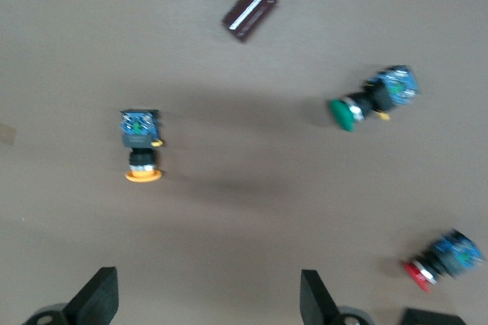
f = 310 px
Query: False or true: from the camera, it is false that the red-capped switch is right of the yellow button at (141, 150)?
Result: False
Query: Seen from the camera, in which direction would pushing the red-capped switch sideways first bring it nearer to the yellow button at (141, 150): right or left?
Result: Left
